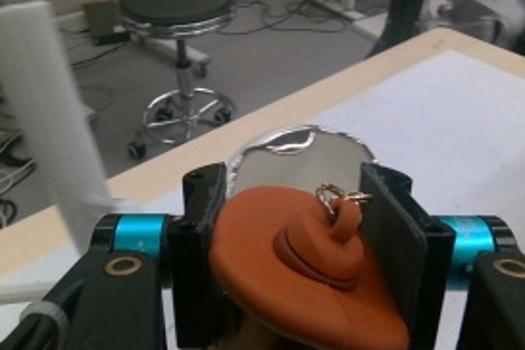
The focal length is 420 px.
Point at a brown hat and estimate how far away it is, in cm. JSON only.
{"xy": [293, 264], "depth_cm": 8.2}
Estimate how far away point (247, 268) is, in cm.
7.9
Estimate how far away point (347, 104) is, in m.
0.544
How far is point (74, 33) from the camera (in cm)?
211.6
